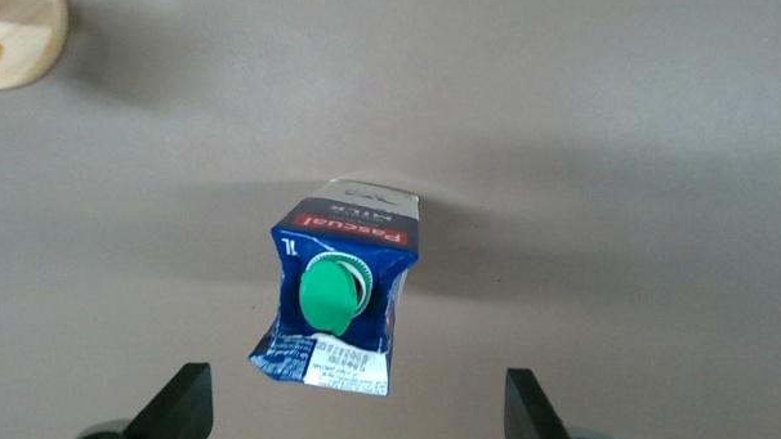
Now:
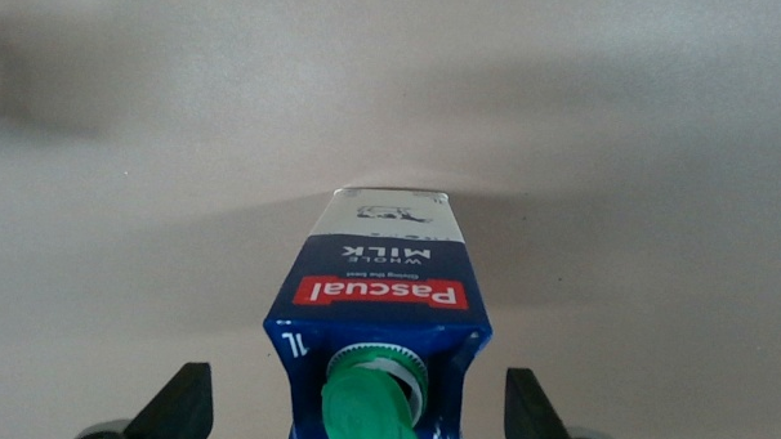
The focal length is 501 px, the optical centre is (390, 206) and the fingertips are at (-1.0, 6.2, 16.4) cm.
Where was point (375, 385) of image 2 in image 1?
[337, 273]
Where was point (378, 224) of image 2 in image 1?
[358, 199]
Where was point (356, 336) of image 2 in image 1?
[329, 247]
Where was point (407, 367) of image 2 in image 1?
[360, 271]
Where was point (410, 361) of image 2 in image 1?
[362, 268]
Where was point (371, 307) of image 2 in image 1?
[342, 233]
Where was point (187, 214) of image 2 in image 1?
[210, 180]
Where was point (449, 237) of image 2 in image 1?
[408, 214]
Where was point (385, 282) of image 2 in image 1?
[355, 224]
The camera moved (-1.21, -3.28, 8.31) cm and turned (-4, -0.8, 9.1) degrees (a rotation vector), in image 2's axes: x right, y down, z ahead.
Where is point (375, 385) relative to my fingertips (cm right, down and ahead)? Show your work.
Same point in image 1: (337, 273)
Lens distortion: small
Corrected for the turn = (337, 273) rotated by (4, 0.8, -9.1) degrees = (353, 245)
Disparity in y = 245 − 385 = -140 px
Pixels from centre = 245 − 206 = 39 px
Depth = (focal length × move down − pixels from centre × move ahead) / disparity = (501 × (-3.28) − 39 × 8.31) / (-140) = (-1643.28 − 324.09) / (-140) = -1967.37 / (-140) = 14.1 cm
Right of the camera = (x − centre x) × depth / focal length = (375 − 390) × 14.1 / 501 = -0.4 cm
Down from the camera = (y − centre y) × depth / focal length = (385 − 206) × 14.1 / 501 = 5.0 cm
Offset = (right, down, depth) − fingertips = (-0.4, 5.0, 14.1) − (-1.0, 6.2, 16.4) = (0.6, -1.2, -2.3) cm
Between the fingers? maybe
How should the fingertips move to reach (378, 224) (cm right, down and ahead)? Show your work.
Same point in image 1: (358, 199)
Lens distortion: small
Corrected for the turn = (358, 199) rotated by (4, 0.8, -9.1) degrees = (361, 169)
Disparity in y = 169 − 224 = -55 px
Pixels from centre = 169 − 206 = -37 px
Depth = (focal length × move down − pixels from centre × move ahead) / disparity = (501 × (-3.28) − (-37) × 8.31) / (-55) = (-1643.28 − (-307.47)) / (-55) = -1335.81 / (-55) = 24.3 cm
Right of the camera = (x − centre x) × depth / focal length = (378 − 390) × 24.3 / 501 = -0.6 cm
Down from the camera = (y − centre y) × depth / focal length = (224 − 206) × 24.3 / 501 = 0.9 cm
Offset = (right, down, depth) − fingertips = (-0.6, 0.9, 24.3) − (-1.0, 6.2, 16.4) = (0.4, -5.3, 7.9) cm
Between the fingers? no
